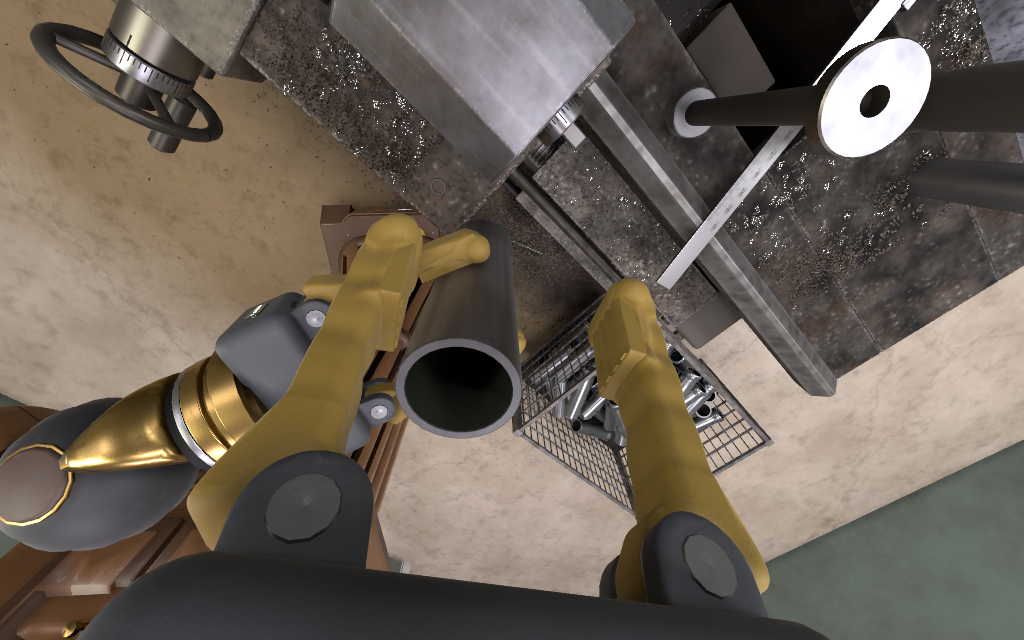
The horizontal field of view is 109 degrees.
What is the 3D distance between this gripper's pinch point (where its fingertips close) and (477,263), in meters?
0.074

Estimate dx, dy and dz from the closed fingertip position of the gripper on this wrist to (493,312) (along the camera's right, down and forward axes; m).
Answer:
(-0.008, 0.010, 0.024)

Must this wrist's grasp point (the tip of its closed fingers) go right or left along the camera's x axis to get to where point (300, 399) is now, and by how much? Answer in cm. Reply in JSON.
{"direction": "left", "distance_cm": 3.8}

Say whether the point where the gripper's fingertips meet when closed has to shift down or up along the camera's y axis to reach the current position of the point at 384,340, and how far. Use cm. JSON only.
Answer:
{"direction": "down", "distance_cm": 1.9}

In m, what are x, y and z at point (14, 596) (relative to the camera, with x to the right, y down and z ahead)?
(-0.422, 0.235, 0.312)

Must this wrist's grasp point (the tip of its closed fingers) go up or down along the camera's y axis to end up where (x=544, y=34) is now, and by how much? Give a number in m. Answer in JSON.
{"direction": "up", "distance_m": 0.133}

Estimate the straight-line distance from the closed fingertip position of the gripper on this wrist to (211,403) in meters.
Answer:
0.151

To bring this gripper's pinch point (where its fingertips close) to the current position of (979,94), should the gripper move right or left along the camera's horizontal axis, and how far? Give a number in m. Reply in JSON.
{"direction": "right", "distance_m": 0.371}

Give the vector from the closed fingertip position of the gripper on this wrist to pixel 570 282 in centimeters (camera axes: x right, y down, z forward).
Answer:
(22.0, -12.8, 125.0)

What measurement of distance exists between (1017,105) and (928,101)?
66 mm

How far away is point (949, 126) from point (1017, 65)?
0.049m

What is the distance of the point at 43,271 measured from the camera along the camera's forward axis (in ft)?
4.280

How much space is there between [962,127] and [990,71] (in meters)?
0.040

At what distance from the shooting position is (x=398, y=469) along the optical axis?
5.988 feet

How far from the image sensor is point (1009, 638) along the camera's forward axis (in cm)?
155.6

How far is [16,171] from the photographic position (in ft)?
3.783

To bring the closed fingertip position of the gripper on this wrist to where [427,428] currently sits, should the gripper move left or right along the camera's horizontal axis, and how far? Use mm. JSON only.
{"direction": "left", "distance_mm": 35}

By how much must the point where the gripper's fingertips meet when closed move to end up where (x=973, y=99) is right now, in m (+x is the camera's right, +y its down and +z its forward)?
(0.371, -0.164, 0.160)

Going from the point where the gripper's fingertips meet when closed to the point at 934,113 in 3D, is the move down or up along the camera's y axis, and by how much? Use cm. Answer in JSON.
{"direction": "up", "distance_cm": 16.9}

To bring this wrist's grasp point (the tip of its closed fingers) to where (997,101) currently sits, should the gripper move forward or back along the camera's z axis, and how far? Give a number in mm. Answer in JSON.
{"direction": "forward", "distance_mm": 146}
